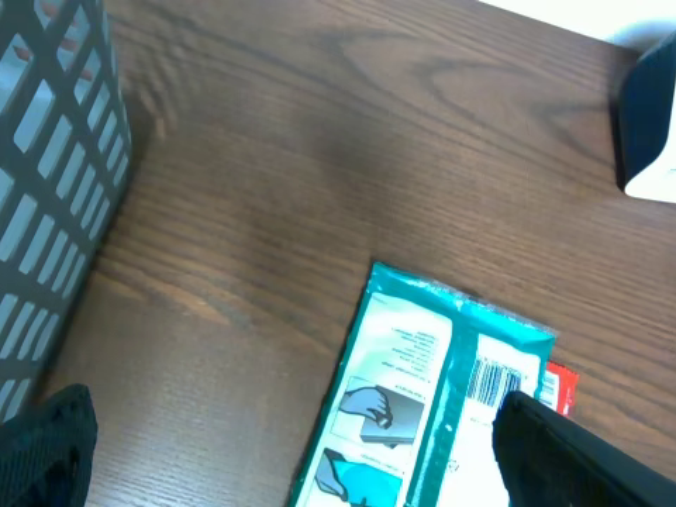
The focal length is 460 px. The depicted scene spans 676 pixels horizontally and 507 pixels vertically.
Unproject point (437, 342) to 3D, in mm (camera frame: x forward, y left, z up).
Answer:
(316, -66, -61)

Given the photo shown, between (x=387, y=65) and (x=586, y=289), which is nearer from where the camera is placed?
(x=586, y=289)

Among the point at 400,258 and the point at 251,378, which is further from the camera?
the point at 400,258

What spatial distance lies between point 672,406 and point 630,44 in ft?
1.07

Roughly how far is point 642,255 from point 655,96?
124 mm

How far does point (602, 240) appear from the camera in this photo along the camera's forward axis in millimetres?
385

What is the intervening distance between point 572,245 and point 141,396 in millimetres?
340

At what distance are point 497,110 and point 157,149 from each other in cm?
28.5

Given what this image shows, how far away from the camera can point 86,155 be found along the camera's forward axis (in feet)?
0.69

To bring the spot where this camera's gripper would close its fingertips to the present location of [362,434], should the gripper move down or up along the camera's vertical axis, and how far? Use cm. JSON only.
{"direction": "down", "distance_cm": 8.0}

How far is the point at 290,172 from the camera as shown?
0.35m

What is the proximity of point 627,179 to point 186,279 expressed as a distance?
0.36 meters

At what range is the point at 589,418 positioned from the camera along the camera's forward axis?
13.32 inches

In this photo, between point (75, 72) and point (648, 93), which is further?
point (648, 93)

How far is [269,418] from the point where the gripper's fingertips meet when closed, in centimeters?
21.7

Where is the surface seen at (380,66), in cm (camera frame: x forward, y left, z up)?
(39.4, -3.6, 15.9)

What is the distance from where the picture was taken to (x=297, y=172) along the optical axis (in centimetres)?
35.0

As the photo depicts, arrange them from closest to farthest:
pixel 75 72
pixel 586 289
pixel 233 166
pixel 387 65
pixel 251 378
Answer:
pixel 75 72
pixel 251 378
pixel 233 166
pixel 586 289
pixel 387 65

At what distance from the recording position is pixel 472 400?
1.009 feet

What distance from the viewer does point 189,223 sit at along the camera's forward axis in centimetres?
32.2

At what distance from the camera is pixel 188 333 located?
300mm

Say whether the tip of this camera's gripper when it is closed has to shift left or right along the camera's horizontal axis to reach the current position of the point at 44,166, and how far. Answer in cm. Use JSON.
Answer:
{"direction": "left", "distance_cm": 10.8}

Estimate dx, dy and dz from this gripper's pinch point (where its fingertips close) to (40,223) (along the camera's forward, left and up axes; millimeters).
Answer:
(88, 117, 47)

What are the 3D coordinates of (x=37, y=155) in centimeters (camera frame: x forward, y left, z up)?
(16.4, 11.4, 3.7)

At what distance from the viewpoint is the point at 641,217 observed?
39.9 cm

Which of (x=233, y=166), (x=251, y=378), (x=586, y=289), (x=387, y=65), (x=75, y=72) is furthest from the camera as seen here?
(x=387, y=65)

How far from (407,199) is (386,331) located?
0.11 meters
